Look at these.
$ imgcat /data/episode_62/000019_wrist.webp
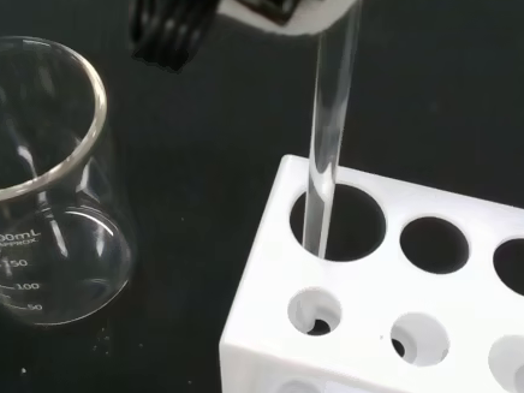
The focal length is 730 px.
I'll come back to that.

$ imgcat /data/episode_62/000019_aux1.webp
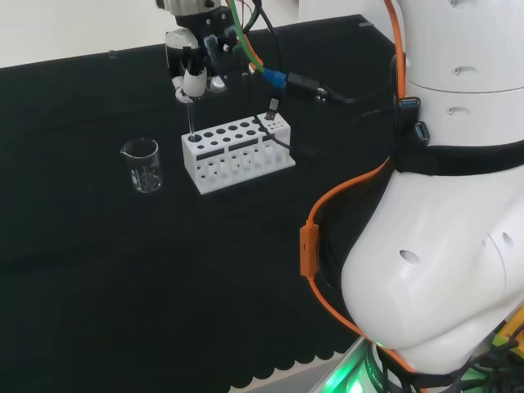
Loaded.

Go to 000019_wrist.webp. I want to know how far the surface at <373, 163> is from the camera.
Approximately 13.9 in.

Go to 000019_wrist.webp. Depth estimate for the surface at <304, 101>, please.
Approximately 14.8 in.

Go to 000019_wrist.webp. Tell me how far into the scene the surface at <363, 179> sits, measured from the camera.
Approximately 9.5 in.

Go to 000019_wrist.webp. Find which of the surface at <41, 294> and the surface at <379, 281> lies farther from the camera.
The surface at <41, 294>.

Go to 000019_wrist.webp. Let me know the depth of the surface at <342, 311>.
Approximately 8.4 in.

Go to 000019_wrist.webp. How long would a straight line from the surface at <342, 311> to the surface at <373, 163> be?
Approximately 6.0 in.

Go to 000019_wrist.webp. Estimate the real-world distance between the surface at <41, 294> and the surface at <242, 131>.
Approximately 5.2 in.

